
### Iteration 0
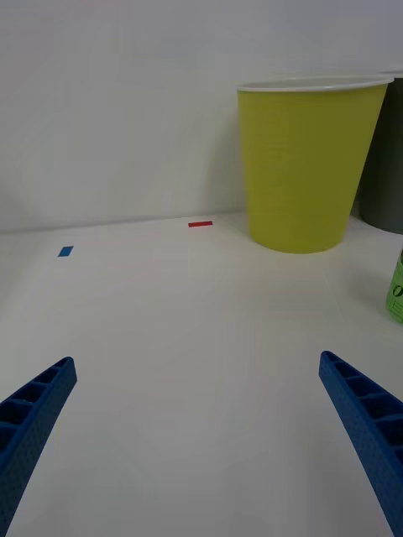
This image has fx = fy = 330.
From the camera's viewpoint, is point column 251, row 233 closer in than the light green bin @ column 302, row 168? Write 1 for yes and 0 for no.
0
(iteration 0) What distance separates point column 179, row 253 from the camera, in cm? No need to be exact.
53 centimetres
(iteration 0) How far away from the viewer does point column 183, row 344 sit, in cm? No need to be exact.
36 centimetres

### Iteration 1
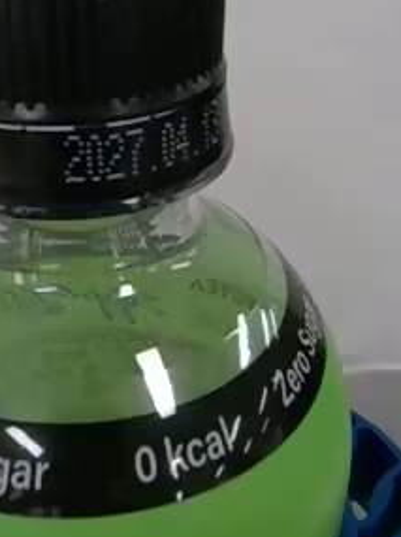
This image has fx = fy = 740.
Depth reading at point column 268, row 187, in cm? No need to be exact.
36 centimetres
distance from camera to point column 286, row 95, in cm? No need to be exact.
33 centimetres
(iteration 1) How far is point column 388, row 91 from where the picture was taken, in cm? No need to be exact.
36 centimetres
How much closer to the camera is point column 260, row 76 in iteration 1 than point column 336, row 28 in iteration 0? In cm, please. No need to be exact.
19 centimetres
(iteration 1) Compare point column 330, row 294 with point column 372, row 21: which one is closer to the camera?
point column 372, row 21
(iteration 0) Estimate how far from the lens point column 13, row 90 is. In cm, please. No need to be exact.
52 centimetres
